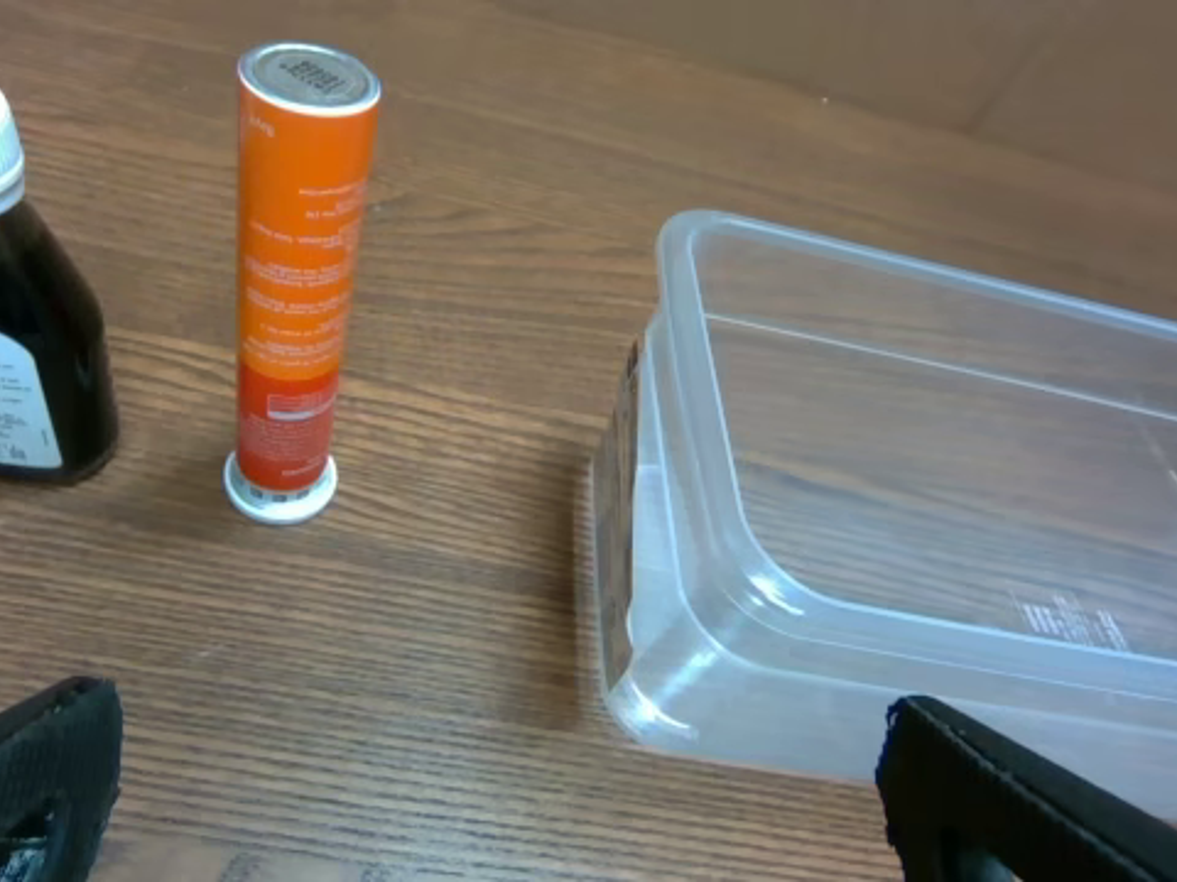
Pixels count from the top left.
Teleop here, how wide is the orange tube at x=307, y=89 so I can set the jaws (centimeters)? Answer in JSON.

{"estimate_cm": 2.5}

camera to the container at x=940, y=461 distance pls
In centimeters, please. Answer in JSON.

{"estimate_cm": 30.9}

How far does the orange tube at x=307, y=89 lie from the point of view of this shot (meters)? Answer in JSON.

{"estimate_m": 0.150}

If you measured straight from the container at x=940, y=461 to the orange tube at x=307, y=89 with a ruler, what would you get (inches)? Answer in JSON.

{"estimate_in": 10.7}

